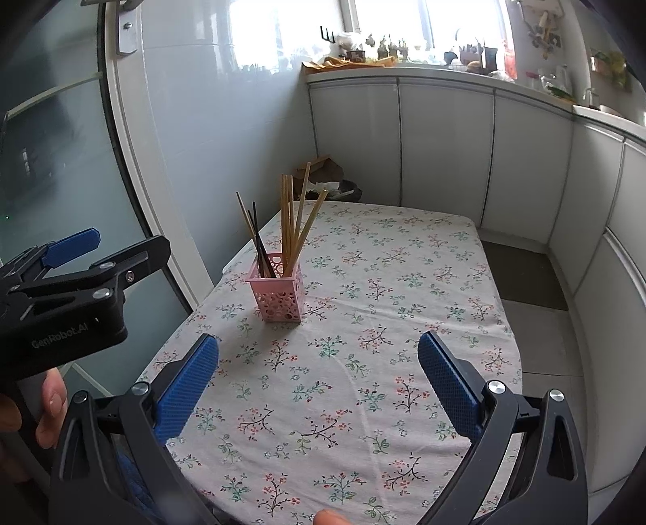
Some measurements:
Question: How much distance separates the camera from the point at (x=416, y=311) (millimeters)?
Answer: Somewhere near 407 mm.

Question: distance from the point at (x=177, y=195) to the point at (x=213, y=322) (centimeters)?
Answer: Around 32.6 cm.

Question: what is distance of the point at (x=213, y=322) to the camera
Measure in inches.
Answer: I'd estimate 16.9 in.

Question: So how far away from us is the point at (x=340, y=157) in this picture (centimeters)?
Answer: The camera is 107.1 cm from the point at (x=340, y=157).

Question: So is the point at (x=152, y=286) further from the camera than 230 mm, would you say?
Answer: Yes.

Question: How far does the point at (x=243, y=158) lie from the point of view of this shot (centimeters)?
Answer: 69.8 cm, roughly.

